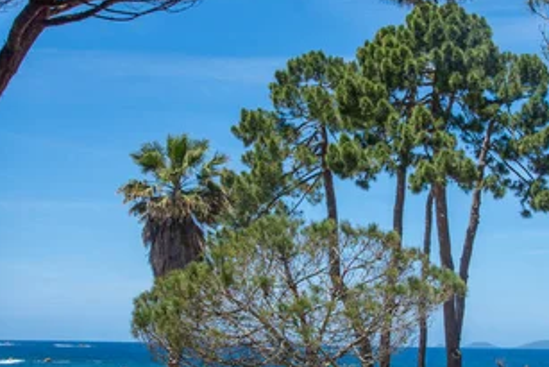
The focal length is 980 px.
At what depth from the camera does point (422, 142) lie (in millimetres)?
25577

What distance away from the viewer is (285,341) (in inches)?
643

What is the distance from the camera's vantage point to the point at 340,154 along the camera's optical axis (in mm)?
25453

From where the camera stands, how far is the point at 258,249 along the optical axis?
52.6 ft

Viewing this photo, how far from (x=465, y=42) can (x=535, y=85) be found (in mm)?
2270

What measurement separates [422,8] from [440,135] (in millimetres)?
4212

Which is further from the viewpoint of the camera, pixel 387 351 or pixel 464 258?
pixel 464 258

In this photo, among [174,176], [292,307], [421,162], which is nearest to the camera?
[292,307]

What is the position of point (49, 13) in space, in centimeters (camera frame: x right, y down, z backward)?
(-259, -195, -1151)

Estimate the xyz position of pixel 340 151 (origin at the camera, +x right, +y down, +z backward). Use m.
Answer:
(1.73, -0.84, -25.44)

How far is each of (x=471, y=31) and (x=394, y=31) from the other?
2.15 metres

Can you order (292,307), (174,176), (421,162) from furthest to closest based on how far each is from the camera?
1. (174,176)
2. (421,162)
3. (292,307)

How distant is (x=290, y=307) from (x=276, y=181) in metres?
10.6

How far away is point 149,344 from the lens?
57.9ft

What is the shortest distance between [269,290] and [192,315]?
4.72ft

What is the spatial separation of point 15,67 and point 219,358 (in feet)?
24.7

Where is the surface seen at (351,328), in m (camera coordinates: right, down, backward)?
(1.30, 2.46, -16.42)

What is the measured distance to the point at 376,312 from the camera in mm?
16325

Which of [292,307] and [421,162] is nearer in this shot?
[292,307]

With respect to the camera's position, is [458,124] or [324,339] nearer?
[324,339]

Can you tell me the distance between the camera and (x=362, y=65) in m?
26.9

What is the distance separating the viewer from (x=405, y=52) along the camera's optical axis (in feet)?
85.8

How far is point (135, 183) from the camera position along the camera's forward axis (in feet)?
108
